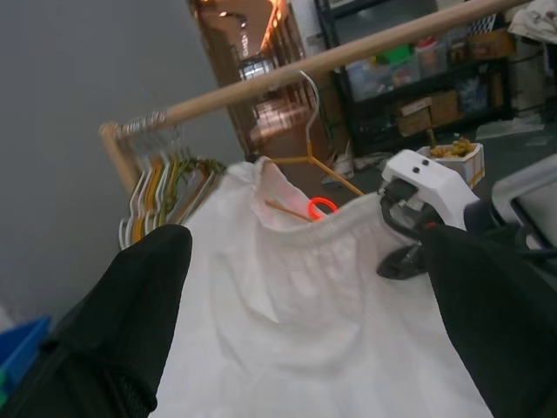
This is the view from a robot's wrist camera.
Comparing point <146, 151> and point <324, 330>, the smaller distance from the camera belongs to point <324, 330>.
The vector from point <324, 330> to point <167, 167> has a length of 347 mm.
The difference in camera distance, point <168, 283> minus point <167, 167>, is -452 mm.
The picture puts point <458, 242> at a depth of 88 mm.
